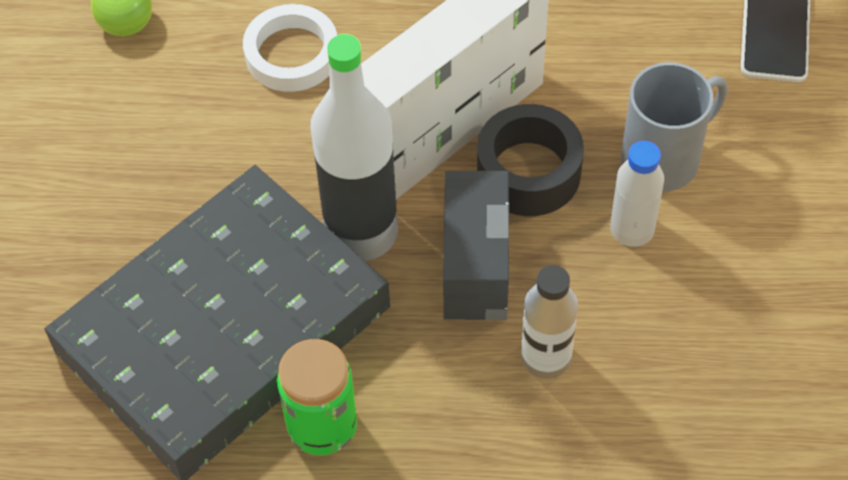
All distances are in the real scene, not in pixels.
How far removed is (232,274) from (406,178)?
0.216 meters

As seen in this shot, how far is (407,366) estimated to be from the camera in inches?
63.97

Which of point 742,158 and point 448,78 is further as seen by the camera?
point 742,158

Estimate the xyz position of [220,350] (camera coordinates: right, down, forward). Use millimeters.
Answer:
(-195, 106, 1580)

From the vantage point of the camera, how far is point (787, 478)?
1.554 meters

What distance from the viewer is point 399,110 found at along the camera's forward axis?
1608 millimetres

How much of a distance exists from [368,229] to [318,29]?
0.301 meters

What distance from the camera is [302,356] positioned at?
1.499 meters

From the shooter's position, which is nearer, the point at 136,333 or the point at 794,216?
the point at 136,333

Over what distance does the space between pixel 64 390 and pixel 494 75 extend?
53.8 cm

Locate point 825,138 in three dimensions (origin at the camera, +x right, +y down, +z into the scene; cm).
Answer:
(42.8, -10.8, 176.0)

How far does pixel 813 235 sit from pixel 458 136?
38.1 cm

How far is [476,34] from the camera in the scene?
1.632 meters

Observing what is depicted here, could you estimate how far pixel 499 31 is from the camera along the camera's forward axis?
165.3cm

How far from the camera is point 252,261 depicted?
64.25 inches

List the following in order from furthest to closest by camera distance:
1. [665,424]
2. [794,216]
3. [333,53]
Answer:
[794,216]
[665,424]
[333,53]

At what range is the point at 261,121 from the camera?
178.6 cm
